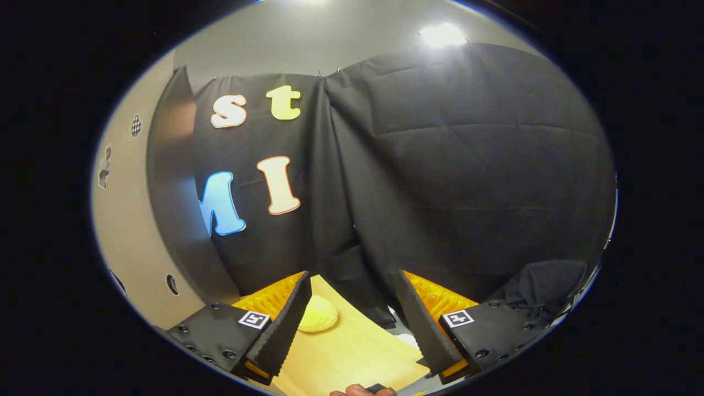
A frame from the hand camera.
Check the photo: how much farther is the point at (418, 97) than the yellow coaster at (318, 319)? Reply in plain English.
171 mm, approximately.
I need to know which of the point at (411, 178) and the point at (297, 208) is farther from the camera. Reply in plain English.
the point at (297, 208)
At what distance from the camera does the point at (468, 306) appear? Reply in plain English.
72 mm from the camera.
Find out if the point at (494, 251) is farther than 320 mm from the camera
yes
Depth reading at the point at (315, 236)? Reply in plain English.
The camera is 902 mm from the point at (315, 236).
